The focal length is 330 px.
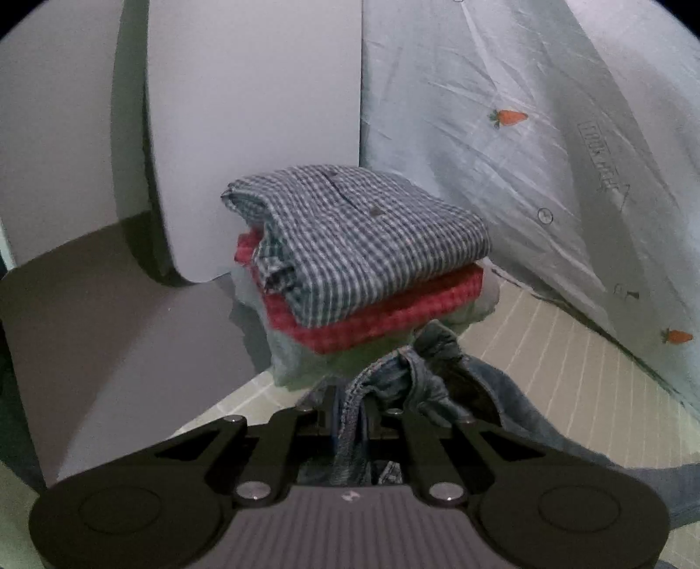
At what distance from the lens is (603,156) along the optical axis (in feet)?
1.109

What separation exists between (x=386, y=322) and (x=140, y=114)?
39.2 centimetres

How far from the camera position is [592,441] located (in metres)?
0.318

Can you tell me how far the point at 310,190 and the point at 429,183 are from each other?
1.034 feet

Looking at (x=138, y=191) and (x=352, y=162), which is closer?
(x=138, y=191)

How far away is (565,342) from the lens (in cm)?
45.1

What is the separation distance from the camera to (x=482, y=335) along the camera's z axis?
17.01 inches

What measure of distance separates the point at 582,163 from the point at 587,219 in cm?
9.1

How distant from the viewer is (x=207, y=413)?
293 mm

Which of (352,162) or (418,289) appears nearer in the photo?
(418,289)

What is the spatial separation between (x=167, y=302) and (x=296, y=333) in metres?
0.223

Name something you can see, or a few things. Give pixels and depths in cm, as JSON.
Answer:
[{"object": "green checked mat", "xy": [569, 377], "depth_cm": 39.5}, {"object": "blue checked shirt", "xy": [363, 245], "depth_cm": 31.0}, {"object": "grey panel", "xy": [254, 110], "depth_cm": 37.0}]

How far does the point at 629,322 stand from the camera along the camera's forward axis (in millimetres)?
420

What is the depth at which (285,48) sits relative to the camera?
345mm

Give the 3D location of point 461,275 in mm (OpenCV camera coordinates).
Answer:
(131, -54, 381)

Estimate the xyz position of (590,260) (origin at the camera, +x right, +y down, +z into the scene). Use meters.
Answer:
(0.394, -0.099, 0.437)

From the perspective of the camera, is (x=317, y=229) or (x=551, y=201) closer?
(x=317, y=229)

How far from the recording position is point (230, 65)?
0.306 metres
